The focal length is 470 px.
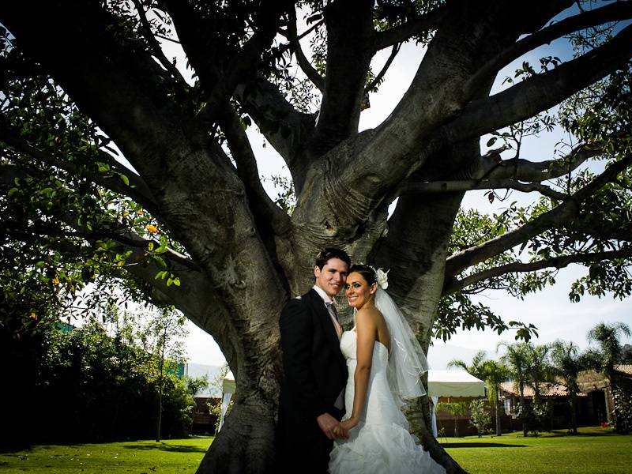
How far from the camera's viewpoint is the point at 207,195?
4.86m

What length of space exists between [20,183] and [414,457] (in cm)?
519

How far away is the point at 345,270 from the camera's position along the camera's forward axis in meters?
4.21

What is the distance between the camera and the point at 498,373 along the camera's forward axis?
121 feet

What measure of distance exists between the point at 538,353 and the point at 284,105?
1360 inches

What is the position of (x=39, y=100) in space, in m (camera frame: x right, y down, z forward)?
(-3.52, -1.73, 6.06)

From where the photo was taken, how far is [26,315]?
729 cm

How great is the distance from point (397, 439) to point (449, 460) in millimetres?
2684

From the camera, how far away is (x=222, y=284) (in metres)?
5.05

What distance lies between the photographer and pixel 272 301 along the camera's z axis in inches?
202

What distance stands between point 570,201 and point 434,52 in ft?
9.73

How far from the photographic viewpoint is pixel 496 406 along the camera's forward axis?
33.3 metres

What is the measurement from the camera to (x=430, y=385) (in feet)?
60.9

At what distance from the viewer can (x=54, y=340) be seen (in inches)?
589

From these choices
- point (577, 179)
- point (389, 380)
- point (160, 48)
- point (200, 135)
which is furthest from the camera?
point (577, 179)

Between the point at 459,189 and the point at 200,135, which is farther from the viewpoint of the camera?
the point at 459,189

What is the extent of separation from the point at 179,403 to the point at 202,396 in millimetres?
10674

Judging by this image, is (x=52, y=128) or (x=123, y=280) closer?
(x=52, y=128)

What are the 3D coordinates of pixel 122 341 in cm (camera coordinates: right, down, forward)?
(-844, 458, 2077)

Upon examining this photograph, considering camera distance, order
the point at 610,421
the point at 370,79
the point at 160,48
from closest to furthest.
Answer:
1. the point at 160,48
2. the point at 370,79
3. the point at 610,421

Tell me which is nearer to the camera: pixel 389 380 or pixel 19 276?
pixel 389 380

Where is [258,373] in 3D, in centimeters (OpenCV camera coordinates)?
(-61, 146, 504)

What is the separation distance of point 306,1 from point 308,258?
13.0ft
